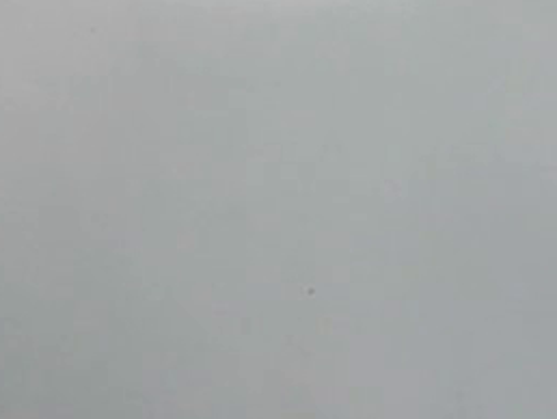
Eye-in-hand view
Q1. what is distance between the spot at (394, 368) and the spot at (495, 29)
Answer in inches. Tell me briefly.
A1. Around 5.3 in, point to point.

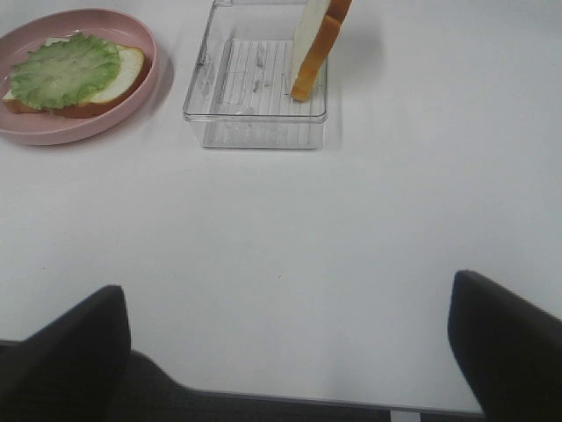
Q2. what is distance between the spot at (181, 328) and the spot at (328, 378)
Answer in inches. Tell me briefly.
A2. Around 4.4 in, point to point.

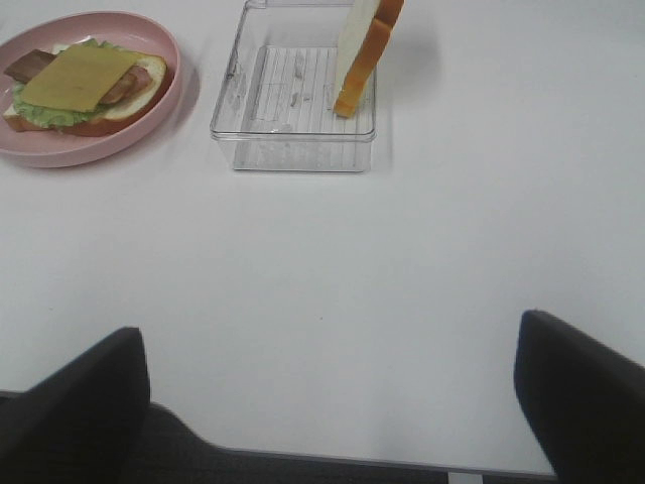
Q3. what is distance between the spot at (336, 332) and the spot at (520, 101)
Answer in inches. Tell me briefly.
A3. Around 10.7 in, point to point.

